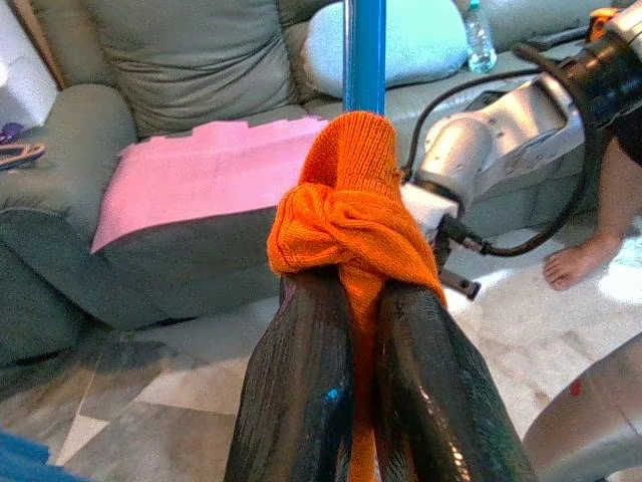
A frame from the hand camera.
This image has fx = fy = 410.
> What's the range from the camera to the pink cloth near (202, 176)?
Roughly 35.9 in.
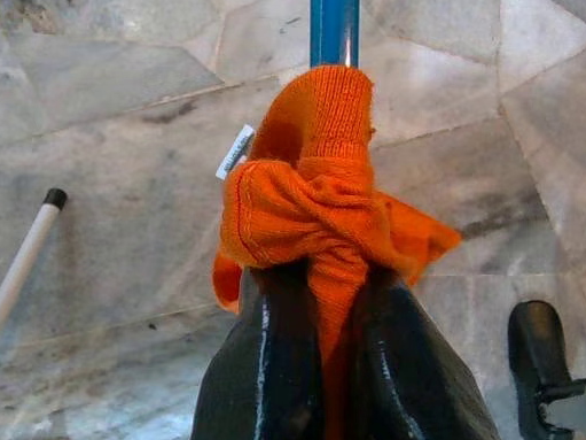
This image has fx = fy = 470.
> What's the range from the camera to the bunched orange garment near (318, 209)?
Roughly 3.0 in.
